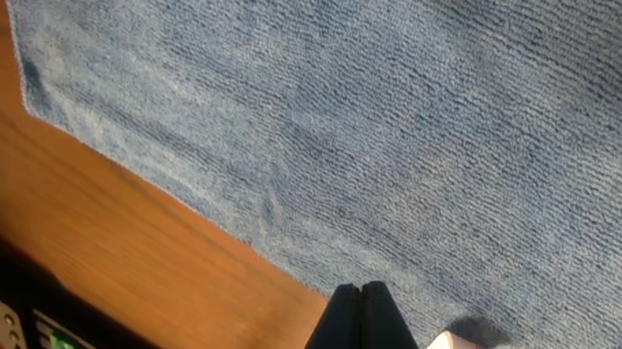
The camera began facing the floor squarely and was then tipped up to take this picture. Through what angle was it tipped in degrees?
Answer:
41°.
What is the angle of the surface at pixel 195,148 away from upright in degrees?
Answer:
89°.
